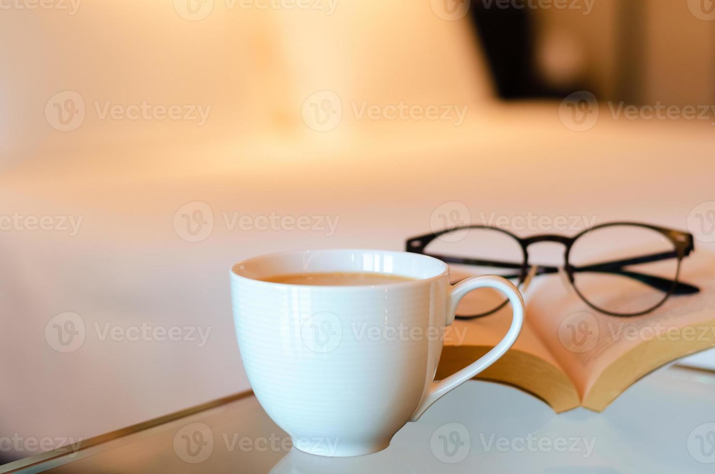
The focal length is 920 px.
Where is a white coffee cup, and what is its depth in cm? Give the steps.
Pixel: (351, 344)
Edge pixels: (241, 355), (521, 327)
Size in the image = sqrt((521 - 241)^2 + (355 - 327)^2) = 281 px
True size ≈ 10.0 cm
Distance from the camera = focal length * true size / size in the image = 920 * 10.0 / 281 = 32.7 cm
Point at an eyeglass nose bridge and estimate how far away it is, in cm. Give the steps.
Pixel: (548, 239)
Edge pixels: (522, 241), (573, 239)
Size in the image = sqrt((573 - 522)^2 + (241 - 239)^2) = 51 px
True size ≈ 2.5 cm
Distance from the camera = focal length * true size / size in the image = 920 * 2.5 / 51 = 45.1 cm
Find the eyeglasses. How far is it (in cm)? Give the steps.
Pixel: (587, 263)
Edge pixels: (407, 250), (698, 288)
Size in the image = sqrt((698 - 407)^2 + (288 - 250)^2) = 293 px
True size ≈ 14.9 cm
Distance from the camera = focal length * true size / size in the image = 920 * 14.9 / 293 = 46.8 cm
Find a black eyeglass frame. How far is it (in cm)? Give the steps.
Pixel: (605, 267)
Edge pixels: (407, 250), (680, 267)
Size in the image = sqrt((680 - 407)^2 + (267 - 250)^2) = 274 px
True size ≈ 13.3 cm
Distance from the camera = focal length * true size / size in the image = 920 * 13.3 / 274 = 44.7 cm
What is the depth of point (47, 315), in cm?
42.1
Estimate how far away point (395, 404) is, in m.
0.33
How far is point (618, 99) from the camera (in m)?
0.61
